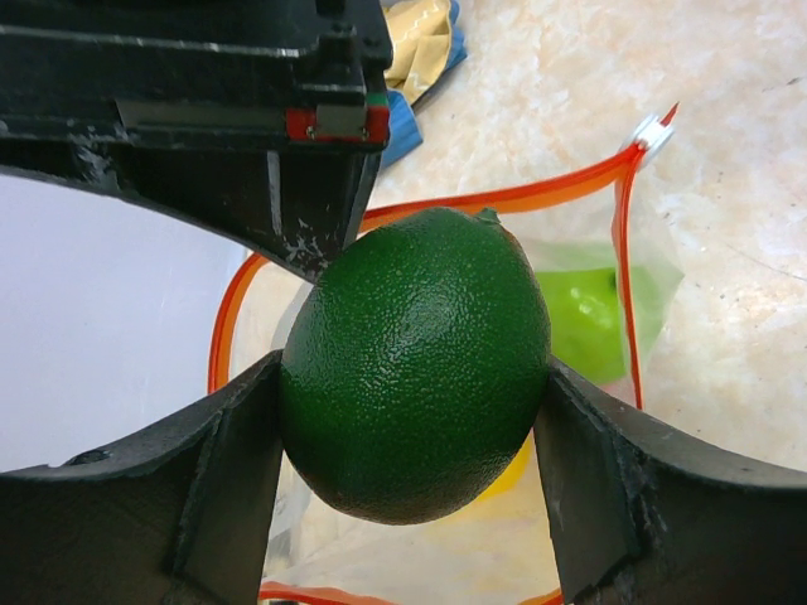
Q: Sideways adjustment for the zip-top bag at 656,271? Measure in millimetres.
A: Right 176 millimeters.
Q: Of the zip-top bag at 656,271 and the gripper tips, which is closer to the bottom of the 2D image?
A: The gripper tips.
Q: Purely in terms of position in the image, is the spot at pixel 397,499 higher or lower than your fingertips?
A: Lower.
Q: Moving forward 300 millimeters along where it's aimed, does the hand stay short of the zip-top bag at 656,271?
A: No.
